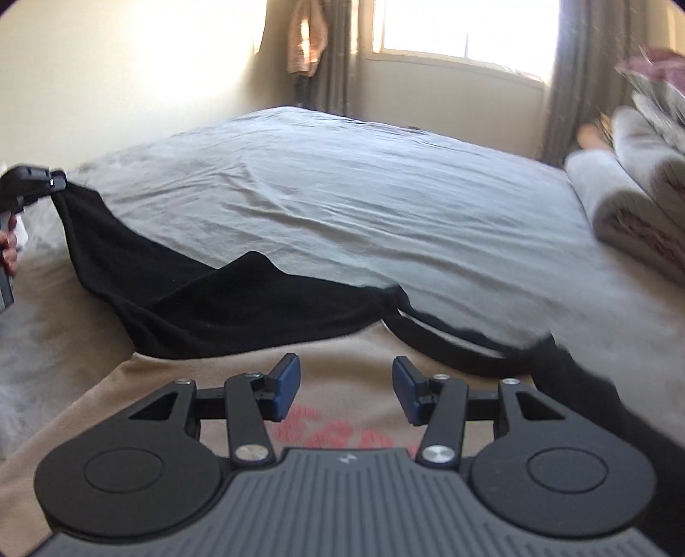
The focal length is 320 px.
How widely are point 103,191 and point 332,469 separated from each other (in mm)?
715

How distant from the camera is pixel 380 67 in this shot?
206.7 centimetres

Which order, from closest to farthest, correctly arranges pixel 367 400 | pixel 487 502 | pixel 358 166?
pixel 487 502 < pixel 367 400 < pixel 358 166

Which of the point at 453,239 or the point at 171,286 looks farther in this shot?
the point at 453,239

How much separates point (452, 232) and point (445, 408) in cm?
37.4

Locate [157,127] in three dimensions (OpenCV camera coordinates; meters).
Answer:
(-1.103, -0.920, 1.459)

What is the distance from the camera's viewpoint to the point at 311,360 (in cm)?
21.2

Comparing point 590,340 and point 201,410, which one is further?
point 590,340

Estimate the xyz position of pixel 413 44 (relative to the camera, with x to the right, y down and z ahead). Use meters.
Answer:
(0.528, -1.880, 1.925)

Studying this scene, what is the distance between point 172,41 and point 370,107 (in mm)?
1585

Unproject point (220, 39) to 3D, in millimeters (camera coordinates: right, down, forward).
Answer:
(-834, -1640, 1529)

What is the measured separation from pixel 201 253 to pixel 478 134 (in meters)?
2.273

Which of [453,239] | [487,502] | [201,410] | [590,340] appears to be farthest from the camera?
[453,239]

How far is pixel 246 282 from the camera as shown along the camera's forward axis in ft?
0.897

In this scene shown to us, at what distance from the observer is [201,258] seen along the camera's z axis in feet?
1.067

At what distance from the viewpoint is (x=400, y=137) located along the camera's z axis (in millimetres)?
1047

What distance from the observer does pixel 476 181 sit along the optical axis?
0.656 m

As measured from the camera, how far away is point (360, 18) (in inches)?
73.57

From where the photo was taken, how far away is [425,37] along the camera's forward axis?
1851mm

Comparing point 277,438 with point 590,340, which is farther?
point 590,340

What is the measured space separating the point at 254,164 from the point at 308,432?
0.601 metres

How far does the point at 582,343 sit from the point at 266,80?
2.604m

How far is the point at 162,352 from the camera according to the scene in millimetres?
181
